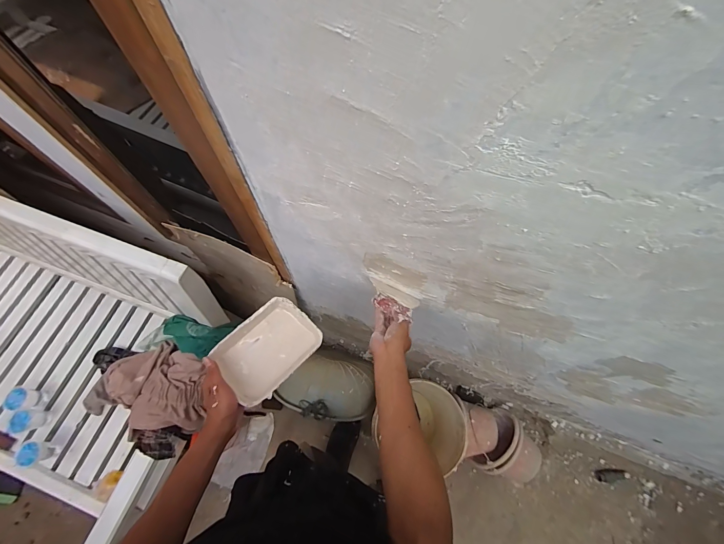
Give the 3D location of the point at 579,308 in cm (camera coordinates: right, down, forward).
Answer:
(33.7, 5.6, 50.9)

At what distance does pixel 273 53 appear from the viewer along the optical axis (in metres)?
0.308

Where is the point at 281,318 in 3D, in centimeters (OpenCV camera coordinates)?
(-15.2, 8.8, 61.8)

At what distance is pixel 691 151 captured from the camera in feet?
0.810

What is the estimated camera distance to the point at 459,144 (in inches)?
12.65

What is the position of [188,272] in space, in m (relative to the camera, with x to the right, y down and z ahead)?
(-0.408, 0.002, 0.770)

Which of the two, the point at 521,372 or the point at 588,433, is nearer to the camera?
the point at 521,372

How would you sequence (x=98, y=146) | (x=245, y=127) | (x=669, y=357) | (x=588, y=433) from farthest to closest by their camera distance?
(x=588, y=433)
(x=98, y=146)
(x=669, y=357)
(x=245, y=127)

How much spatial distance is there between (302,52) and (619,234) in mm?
365

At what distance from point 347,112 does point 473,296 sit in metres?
0.418

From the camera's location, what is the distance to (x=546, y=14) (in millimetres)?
206

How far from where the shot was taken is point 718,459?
1.025 metres

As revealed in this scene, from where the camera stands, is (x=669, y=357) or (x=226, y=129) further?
(x=669, y=357)

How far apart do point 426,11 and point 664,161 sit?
0.721 feet

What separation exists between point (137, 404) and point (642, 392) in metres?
1.335

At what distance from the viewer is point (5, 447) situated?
105.6cm

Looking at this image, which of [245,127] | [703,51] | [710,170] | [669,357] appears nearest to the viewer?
[703,51]

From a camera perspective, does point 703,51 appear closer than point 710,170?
Yes

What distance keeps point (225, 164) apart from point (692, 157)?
0.547m

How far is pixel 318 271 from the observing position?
84.4 cm

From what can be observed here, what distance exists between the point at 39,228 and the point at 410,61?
967mm

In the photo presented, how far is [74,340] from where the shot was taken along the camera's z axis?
117.5cm

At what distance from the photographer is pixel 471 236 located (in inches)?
17.55
